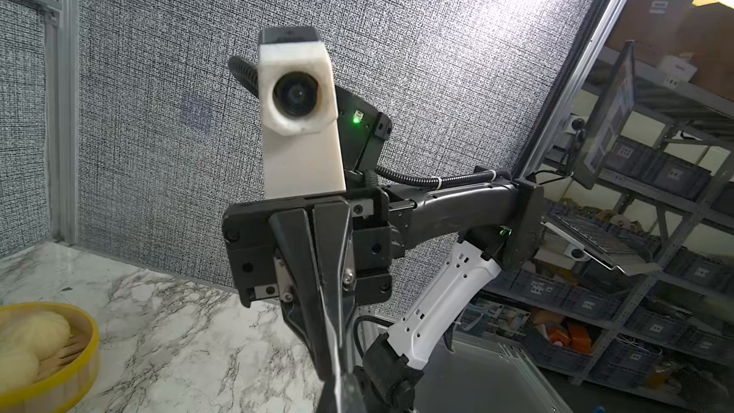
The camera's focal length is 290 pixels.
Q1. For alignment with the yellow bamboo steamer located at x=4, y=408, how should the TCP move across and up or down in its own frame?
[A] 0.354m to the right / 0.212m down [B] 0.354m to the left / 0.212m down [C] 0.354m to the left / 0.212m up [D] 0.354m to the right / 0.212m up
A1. B

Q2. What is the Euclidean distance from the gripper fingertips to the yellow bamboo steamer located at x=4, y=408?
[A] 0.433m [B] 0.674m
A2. A

